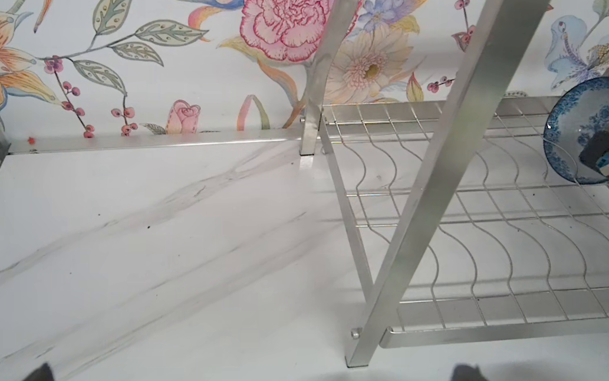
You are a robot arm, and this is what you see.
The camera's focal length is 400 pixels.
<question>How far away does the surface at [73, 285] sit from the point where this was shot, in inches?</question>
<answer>15.7</answer>
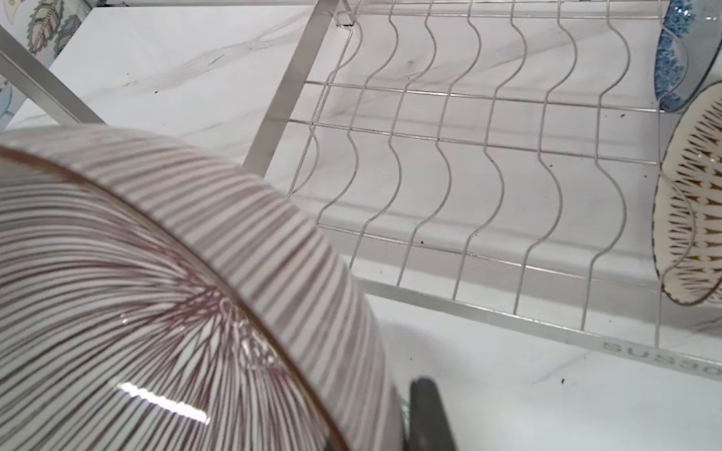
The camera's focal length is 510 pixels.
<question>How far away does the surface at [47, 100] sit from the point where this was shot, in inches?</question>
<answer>10.2</answer>
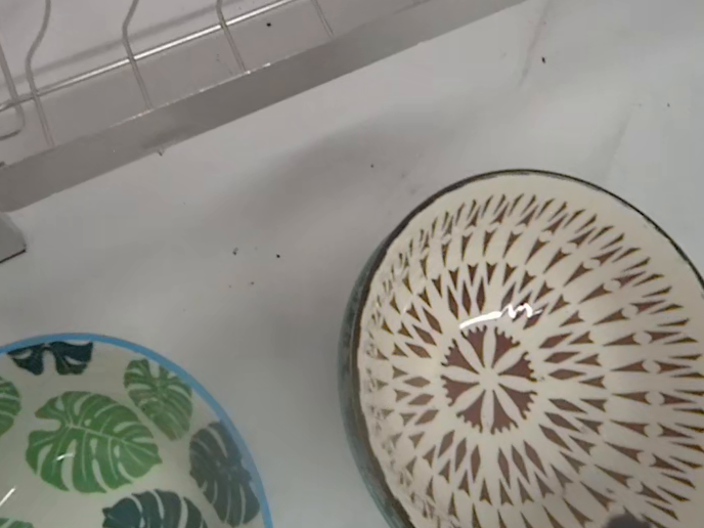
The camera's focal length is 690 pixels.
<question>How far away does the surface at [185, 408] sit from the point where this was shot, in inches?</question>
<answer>8.4</answer>
